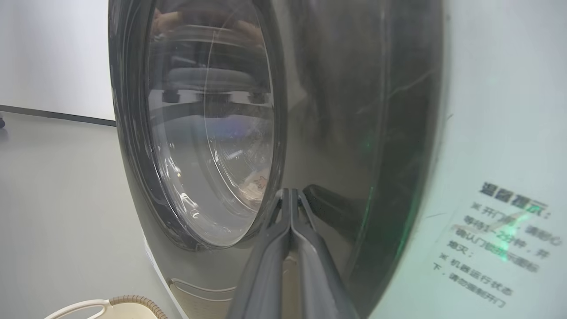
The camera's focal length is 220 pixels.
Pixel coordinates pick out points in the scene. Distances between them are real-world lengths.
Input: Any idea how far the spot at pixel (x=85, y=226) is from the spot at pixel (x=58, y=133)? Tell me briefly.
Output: approx 79.0cm
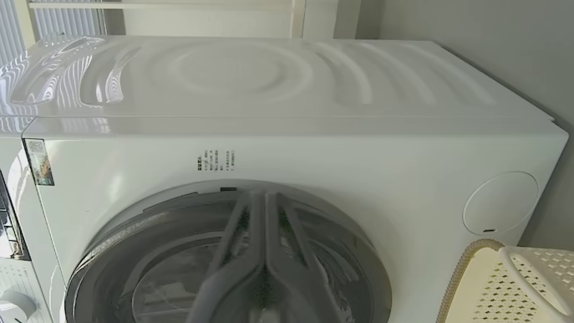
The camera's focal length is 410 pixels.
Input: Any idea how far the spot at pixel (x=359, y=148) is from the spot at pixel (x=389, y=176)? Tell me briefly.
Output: approx 6.0cm
